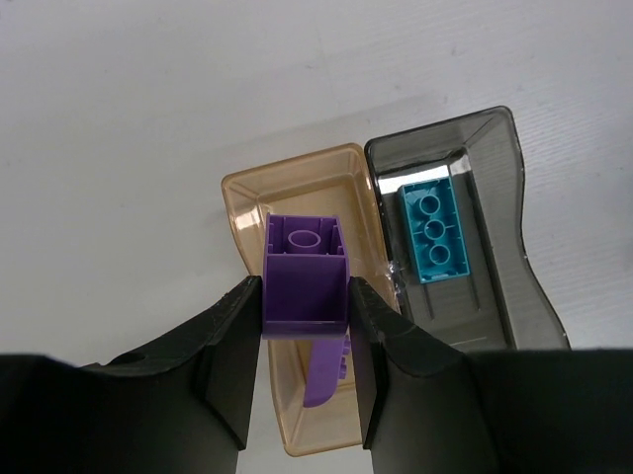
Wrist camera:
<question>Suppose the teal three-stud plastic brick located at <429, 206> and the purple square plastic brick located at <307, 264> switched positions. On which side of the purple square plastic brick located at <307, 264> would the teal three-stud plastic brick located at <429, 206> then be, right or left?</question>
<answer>Left.</answer>
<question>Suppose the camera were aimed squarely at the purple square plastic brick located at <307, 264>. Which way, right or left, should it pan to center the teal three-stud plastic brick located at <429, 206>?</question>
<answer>Right.</answer>
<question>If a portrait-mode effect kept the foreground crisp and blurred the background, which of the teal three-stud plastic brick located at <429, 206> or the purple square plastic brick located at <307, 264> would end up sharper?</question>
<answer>The purple square plastic brick.</answer>
